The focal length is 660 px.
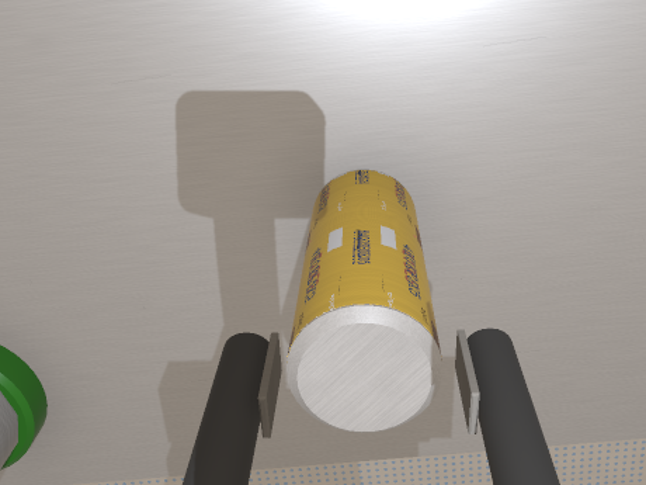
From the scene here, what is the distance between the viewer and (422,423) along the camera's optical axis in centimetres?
39.9

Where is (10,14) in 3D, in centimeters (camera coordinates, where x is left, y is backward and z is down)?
(14.1, -30.4, -10.3)

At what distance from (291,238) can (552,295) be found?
14.7 cm

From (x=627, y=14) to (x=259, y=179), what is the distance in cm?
19.0

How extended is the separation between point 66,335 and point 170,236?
3.56 inches

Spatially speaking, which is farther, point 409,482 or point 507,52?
point 409,482

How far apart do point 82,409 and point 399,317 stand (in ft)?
0.88

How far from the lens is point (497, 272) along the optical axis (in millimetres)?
349

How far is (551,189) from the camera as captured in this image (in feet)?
1.07

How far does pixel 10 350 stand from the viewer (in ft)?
1.28

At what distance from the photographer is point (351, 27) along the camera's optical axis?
0.30 metres

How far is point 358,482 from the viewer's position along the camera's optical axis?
1.41 metres

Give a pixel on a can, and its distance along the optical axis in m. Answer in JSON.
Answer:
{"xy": [364, 309], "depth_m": 0.210}

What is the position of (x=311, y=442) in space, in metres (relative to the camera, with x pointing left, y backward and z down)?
(0.007, -0.409, 0.123)

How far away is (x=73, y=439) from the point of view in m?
0.42

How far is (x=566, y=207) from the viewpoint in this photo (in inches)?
13.01

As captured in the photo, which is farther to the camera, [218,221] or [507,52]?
[218,221]
